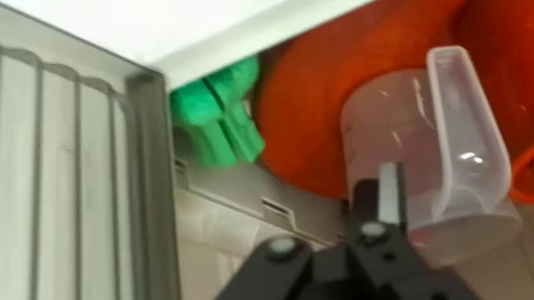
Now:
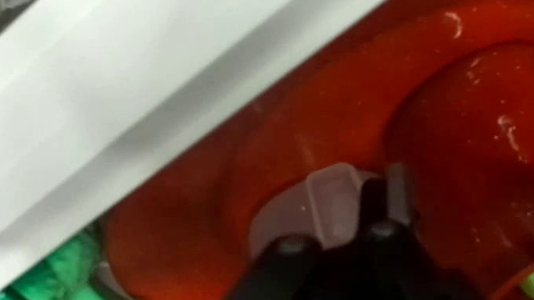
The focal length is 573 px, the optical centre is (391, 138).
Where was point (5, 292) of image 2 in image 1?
[202, 80]
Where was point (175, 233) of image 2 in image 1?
[308, 81]
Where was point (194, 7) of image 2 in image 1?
out of view
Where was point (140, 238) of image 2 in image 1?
[289, 74]
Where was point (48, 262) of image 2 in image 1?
[232, 69]
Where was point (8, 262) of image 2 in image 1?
[229, 50]
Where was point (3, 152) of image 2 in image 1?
out of view
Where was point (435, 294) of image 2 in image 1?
on the gripper
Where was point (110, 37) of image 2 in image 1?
out of view
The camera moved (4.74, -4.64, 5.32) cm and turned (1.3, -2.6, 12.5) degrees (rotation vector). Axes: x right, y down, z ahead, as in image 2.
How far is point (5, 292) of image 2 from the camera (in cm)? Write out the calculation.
In image 1: (202, 80)
Lens distortion: small
Without the rotation = (202, 80) rotated by (-1.3, 2.6, -12.5) degrees = (224, 133)
Parallax in x = 224 - 5 = 219 px
Pixels from centre = 224 - 391 = -167 px
Depth = (focal length * move right - pixels from centre * move ahead) / parallax = (573 * 4.74 - (-167) * 5.32) / 219 = (2716.02 - (-888.44)) / 219 = 3604.46 / 219 = 16.5 cm
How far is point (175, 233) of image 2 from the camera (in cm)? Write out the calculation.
In image 1: (308, 81)
Lens distortion: small
Without the rotation = (308, 81) rotated by (-1.3, 2.6, -12.5) degrees = (325, 111)
Parallax in x = 325 - 175 = 150 px
Pixels from centre = 325 - 391 = -66 px
Depth = (focal length * move right - pixels from centre * move ahead) / parallax = (573 * 4.74 - (-66) * 5.32) / 150 = (2716.02 - (-351.12)) / 150 = 3067.14 / 150 = 20.4 cm
